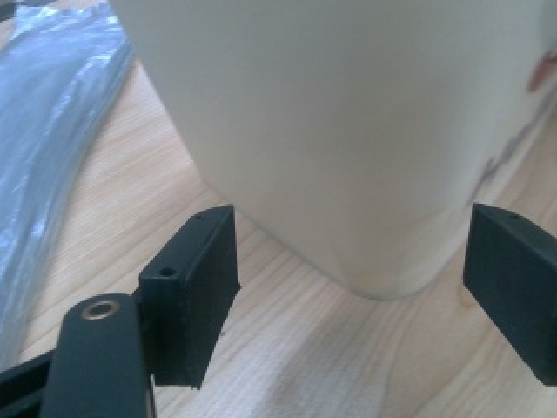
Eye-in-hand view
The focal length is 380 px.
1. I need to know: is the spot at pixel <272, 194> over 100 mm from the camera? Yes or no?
Yes.
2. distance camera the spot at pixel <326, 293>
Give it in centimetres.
About 15.5 cm from the camera.
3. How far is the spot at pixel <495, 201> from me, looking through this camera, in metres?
The spot at pixel <495, 201> sits about 0.169 m away.
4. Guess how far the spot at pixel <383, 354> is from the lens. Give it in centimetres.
Roughly 13.6 cm from the viewpoint.
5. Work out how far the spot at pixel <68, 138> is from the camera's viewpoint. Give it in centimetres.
Somewhere near 23.5 cm.
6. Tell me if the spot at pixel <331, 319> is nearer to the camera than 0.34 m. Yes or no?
Yes.
